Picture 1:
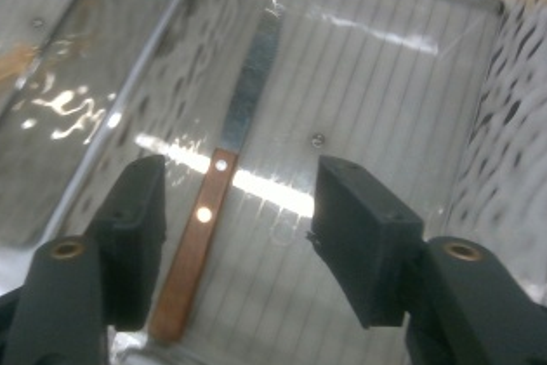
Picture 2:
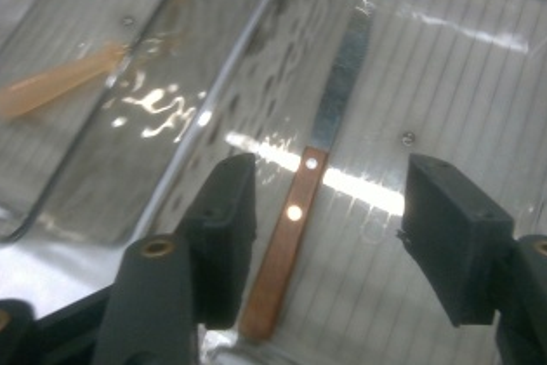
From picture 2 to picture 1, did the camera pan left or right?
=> Right
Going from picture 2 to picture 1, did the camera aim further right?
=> Yes
